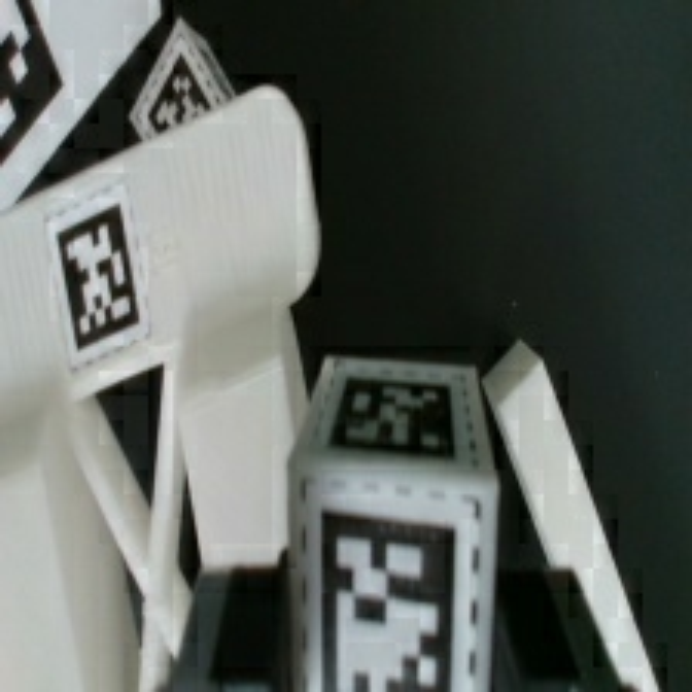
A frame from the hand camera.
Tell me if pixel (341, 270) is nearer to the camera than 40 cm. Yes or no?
yes

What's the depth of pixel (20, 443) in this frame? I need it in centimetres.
14.0

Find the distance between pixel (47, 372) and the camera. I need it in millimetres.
146

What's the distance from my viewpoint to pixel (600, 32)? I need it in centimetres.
21.3

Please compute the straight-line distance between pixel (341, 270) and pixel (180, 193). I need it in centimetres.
9.7

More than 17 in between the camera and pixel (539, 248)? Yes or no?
no

